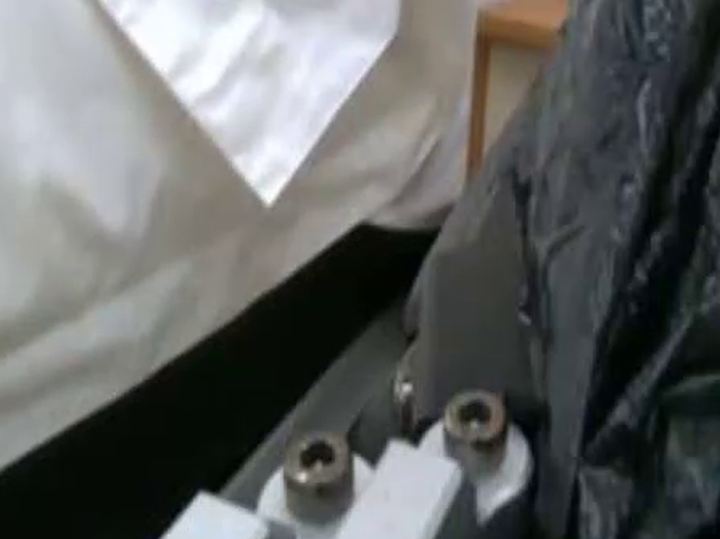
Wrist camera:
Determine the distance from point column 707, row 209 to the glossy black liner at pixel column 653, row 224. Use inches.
0.3 inches
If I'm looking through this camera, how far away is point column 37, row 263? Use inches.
12.9 inches
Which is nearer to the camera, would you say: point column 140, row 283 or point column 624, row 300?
Point column 624, row 300
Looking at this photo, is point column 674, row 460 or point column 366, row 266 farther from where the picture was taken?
Point column 366, row 266
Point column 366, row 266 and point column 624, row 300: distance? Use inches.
25.1 inches
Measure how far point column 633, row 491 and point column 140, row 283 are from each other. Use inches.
12.4 inches
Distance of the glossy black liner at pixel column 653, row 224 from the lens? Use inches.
4.0 inches
